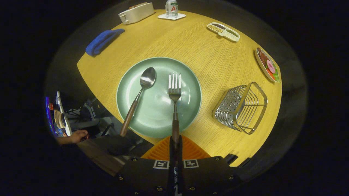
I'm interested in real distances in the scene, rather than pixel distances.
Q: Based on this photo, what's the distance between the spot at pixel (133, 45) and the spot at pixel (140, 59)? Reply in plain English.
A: The spot at pixel (133, 45) and the spot at pixel (140, 59) sit about 9.8 cm from each other.
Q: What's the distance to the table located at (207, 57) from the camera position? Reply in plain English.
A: The table located at (207, 57) has a depth from the camera of 23.3 cm.
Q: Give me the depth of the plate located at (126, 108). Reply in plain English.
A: Seen from the camera, the plate located at (126, 108) lies at a depth of 21.0 cm.
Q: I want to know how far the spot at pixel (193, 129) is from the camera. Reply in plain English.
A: From where the picture was taken, the spot at pixel (193, 129) is about 22.7 cm away.
